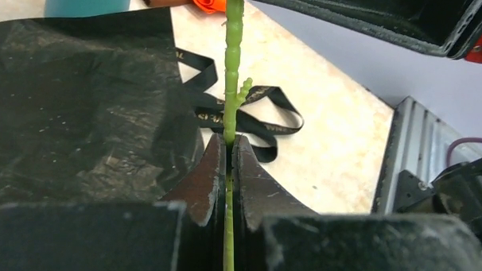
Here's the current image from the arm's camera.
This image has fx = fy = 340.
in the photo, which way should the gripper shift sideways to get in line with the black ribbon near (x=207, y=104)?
left
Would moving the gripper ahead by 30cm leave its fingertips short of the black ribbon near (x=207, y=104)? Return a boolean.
false
